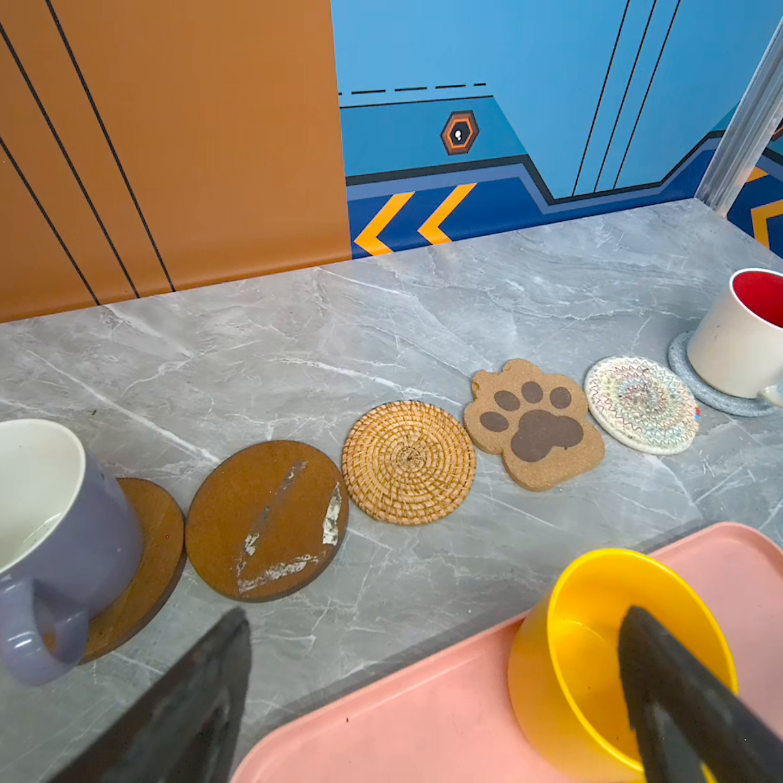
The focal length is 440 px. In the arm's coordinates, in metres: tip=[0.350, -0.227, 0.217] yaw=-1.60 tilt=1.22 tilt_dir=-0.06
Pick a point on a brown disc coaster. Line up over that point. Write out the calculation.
Brown disc coaster: pixel (267, 517)
Spot straight below the gripper: (399, 749)
Offset right in the picture ≈ -0.097 m
Offset up in the picture ≈ 0.118 m
Picture right, in the arm's axes = (cos(yaw), sin(yaw)) = (cos(-1.60), sin(-1.60)) = (-0.029, -1.000)
Picture up, in the arm's axes = (-sin(yaw), cos(yaw)) = (1.000, -0.029)
Move = offset right · picture right + offset up · picture up = -0.097 · (-0.029, -1.000) + 0.118 · (1.000, -0.029) = (0.121, 0.094) m
Target = tip + move = (0.350, -0.227) + (0.121, 0.094) = (0.471, -0.133) m
Distance to move = √(0.121² + 0.094²) = 0.153 m
Lined up to begin with (within 0.02 m)? 0.153 ≥ 0.02, so no
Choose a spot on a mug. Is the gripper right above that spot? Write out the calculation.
Mug: pixel (728, 349)
Spot straight below the gripper: (399, 749)
Offset right in the picture ≈ 0.276 m
Offset up in the picture ≈ 0.254 m
Picture right, in the arm's axes = (cos(yaw), sin(yaw)) = (cos(-1.60), sin(-1.60)) = (-0.029, -1.000)
Picture up, in the arm's axes = (-sin(yaw), cos(yaw)) = (1.000, -0.029)
Move = offset right · picture right + offset up · picture up = 0.276 · (-0.029, -1.000) + 0.254 · (1.000, -0.029) = (0.246, -0.283) m
Target = tip + move = (0.350, -0.227) + (0.246, -0.283) = (0.596, -0.510) m
Distance to move = √(0.246² + (-0.283)²) = 0.375 m
Lined up (within 0.02 m)? 0.375 ≥ 0.02, so no
